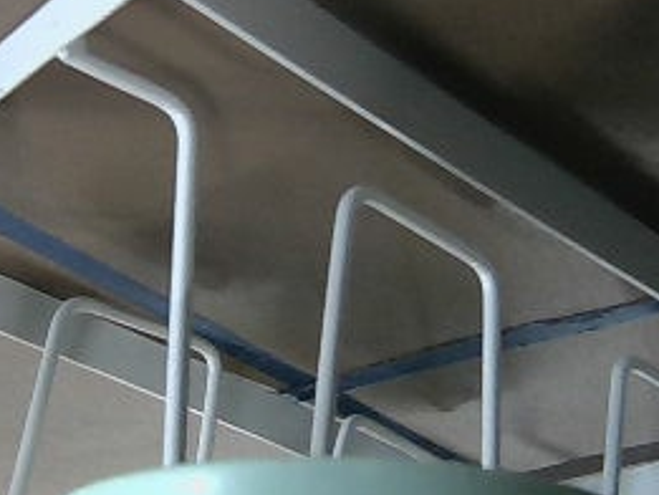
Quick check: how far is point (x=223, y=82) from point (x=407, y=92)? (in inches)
1.3 inches

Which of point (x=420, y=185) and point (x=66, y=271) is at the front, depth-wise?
Point (x=420, y=185)

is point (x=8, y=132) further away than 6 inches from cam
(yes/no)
Yes

